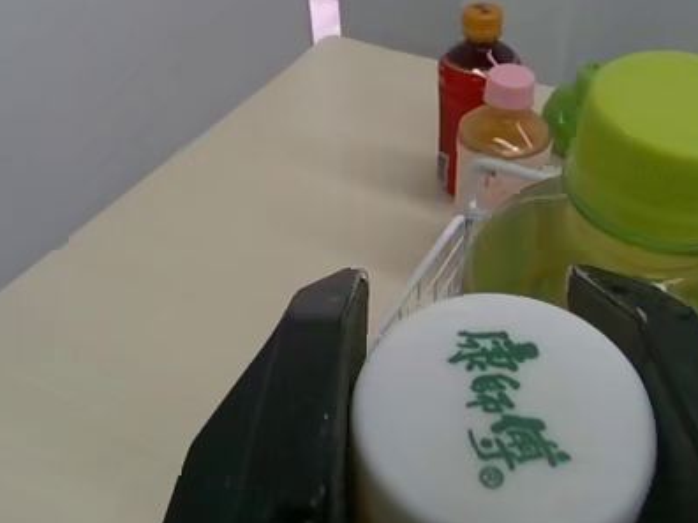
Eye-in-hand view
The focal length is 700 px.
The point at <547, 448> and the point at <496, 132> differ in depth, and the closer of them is the point at <547, 448>.
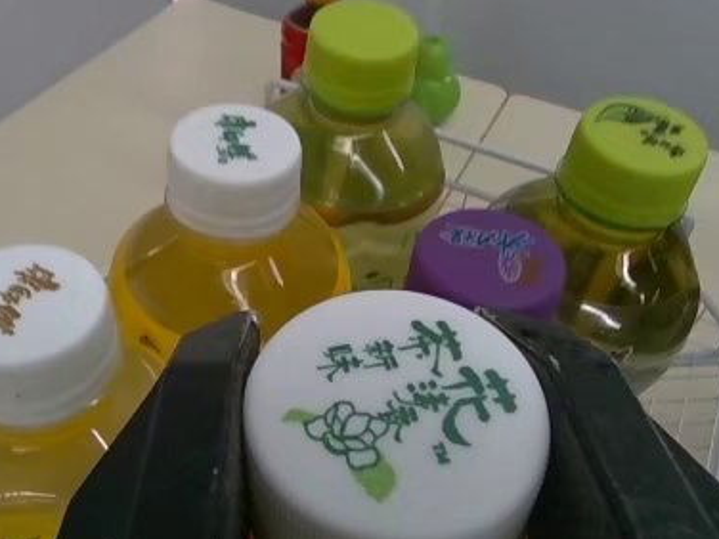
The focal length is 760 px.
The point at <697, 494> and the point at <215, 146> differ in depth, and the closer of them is the point at <697, 494>.
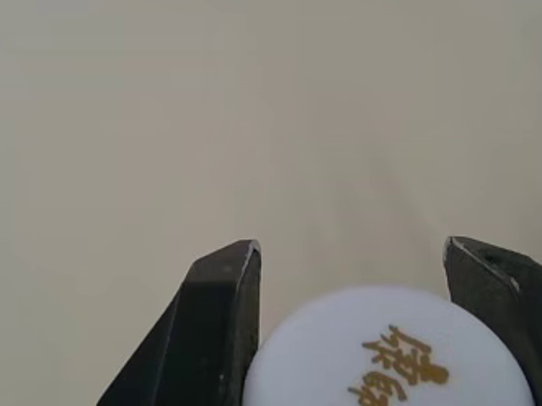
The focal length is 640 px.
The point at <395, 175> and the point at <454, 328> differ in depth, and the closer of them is the point at <454, 328>.
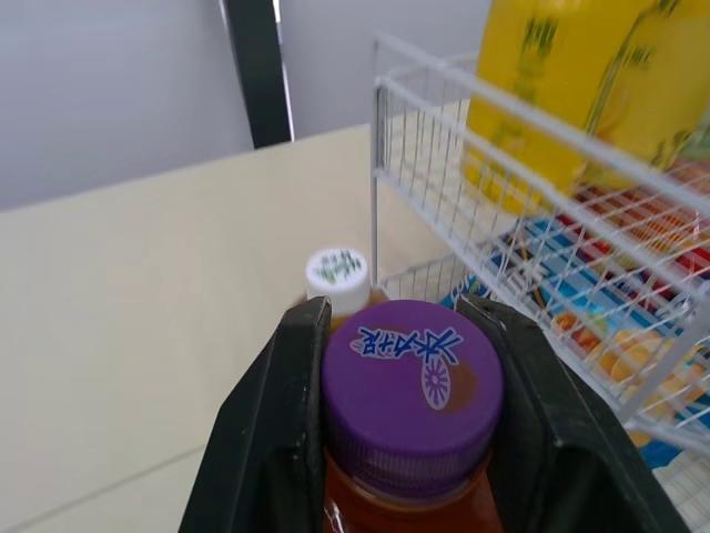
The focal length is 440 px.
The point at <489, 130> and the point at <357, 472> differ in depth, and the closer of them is the point at <357, 472>.
